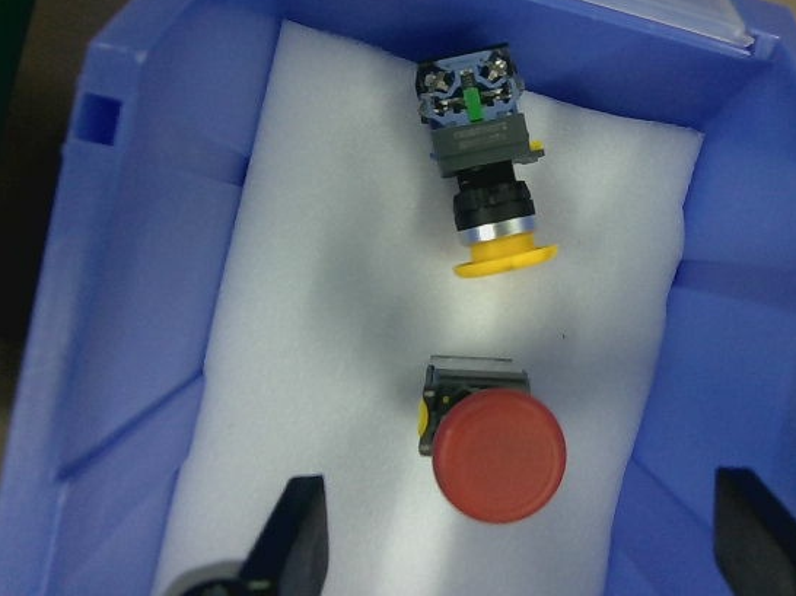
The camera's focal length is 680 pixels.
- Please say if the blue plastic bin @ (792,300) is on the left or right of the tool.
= right
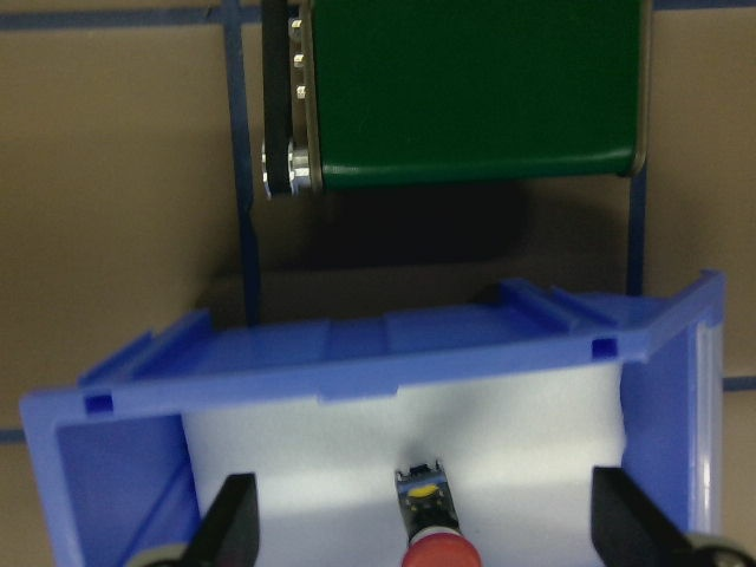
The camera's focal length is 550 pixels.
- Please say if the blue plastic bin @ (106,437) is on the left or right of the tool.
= left
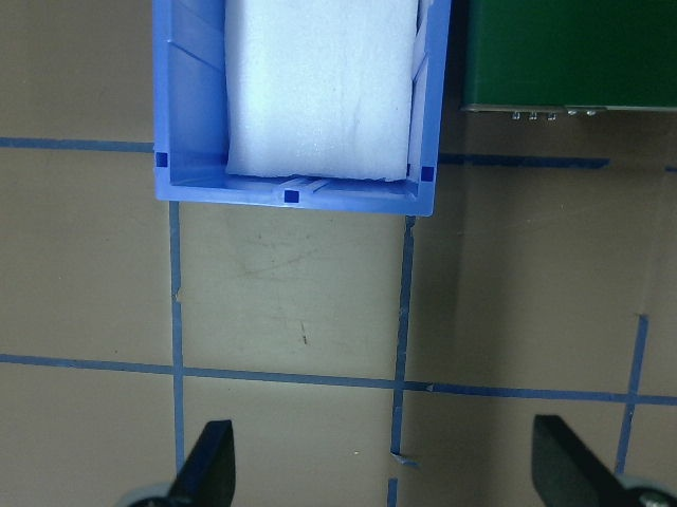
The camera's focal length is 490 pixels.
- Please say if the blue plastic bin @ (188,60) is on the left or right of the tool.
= left
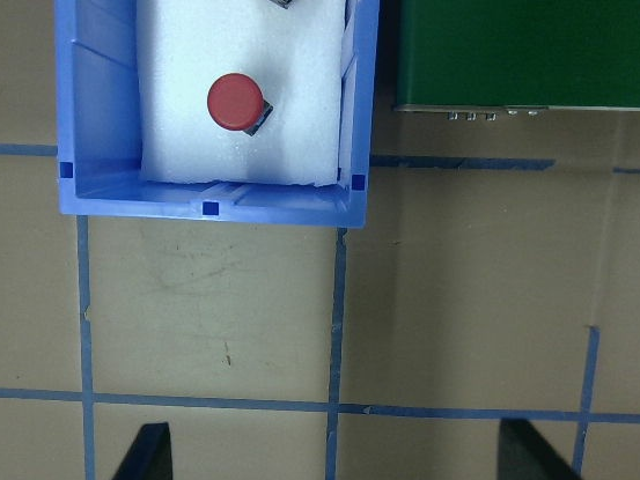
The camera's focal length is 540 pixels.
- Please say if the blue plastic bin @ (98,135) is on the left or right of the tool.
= left
